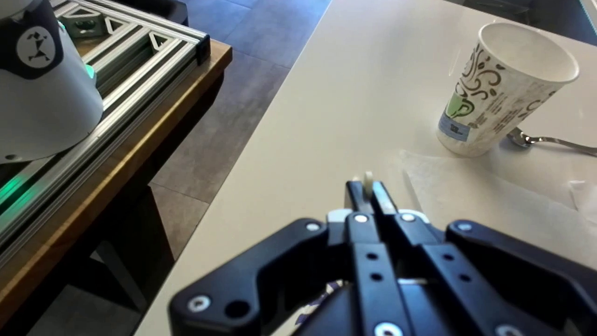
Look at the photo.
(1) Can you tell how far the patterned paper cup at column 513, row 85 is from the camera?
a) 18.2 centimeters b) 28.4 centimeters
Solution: b)
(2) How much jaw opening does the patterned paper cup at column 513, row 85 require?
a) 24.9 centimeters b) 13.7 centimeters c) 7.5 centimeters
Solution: c)
